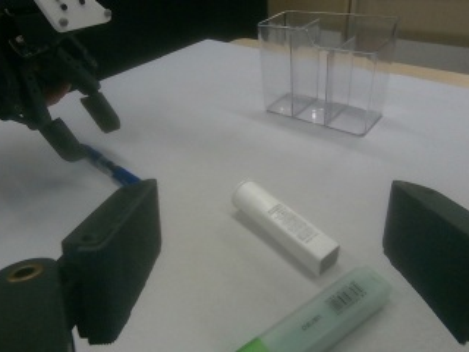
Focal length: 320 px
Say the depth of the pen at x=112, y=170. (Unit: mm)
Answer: 313 mm
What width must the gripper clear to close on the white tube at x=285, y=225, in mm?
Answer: 22 mm
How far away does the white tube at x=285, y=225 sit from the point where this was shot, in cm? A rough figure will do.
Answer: 22 cm
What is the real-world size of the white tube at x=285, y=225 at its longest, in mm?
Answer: 88 mm
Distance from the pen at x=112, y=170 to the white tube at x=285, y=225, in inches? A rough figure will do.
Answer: 7 in
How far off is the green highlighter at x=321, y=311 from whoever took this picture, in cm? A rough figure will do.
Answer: 17 cm
